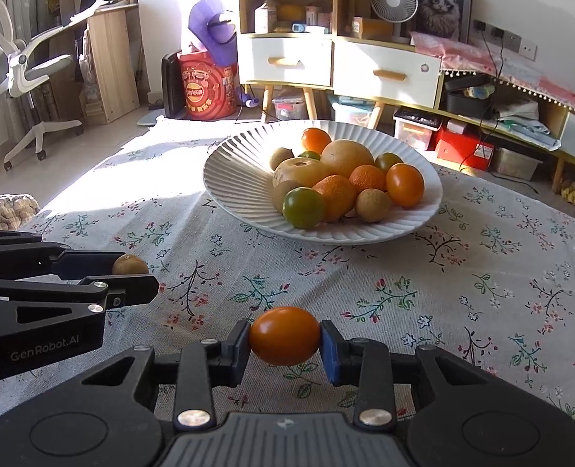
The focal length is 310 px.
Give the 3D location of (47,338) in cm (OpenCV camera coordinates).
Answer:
(-8.5, 3.5, 8.0)

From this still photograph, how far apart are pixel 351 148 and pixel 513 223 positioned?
0.640 ft

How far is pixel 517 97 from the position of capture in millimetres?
831

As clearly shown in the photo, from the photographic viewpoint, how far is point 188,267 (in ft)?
0.72

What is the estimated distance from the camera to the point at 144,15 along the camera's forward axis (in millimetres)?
1275

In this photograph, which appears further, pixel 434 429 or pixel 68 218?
pixel 68 218

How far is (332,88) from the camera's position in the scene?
3.464 feet

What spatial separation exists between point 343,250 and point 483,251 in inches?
5.10

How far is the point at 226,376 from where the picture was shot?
0.09 meters

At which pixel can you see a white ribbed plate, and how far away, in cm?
(237, 174), 27.2 cm

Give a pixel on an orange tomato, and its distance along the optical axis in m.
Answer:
(285, 336), 0.117 m

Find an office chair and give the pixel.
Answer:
[17,71]

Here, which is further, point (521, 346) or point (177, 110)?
point (177, 110)

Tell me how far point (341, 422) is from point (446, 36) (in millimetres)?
1390

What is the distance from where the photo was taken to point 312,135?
0.974ft

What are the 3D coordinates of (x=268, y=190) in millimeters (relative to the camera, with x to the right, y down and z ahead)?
(-17, -39, 275)

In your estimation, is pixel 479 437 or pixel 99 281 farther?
pixel 99 281

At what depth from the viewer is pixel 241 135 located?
0.31m

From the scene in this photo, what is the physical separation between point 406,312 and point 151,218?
223mm

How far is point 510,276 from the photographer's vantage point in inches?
8.24
